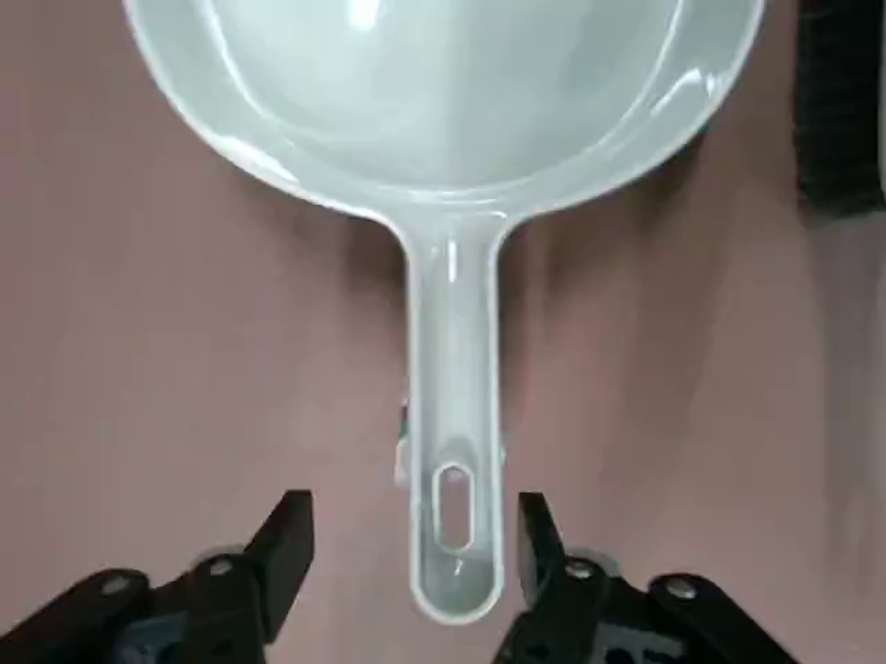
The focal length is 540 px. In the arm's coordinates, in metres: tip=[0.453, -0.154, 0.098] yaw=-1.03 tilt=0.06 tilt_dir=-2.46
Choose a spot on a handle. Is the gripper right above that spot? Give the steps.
Handle: pixel (453, 415)
Going straight down, the gripper lands at: (417, 507)
Error right in the image ~ 0.011 m
Error up in the image ~ 0.024 m
Image right, in the arm's axes = (cos(yaw), sin(yaw)) = (cos(-1.03), sin(-1.03)) = (0.515, -0.857)
Image up, in the arm's axes = (-sin(yaw), cos(yaw)) = (0.857, 0.515)
Move = error right * image right + error up * image up = 0.011 * (0.515, -0.857) + 0.024 * (0.857, 0.515) = (0.026, 0.003) m
New position = tip + move = (0.453, -0.154) + (0.026, 0.003) = (0.479, -0.151) m
Length of the move = sqrt(0.026**2 + 0.003**2) = 0.026 m
Lined up (within 0.02 m)? 0.026 >= 0.02, so no
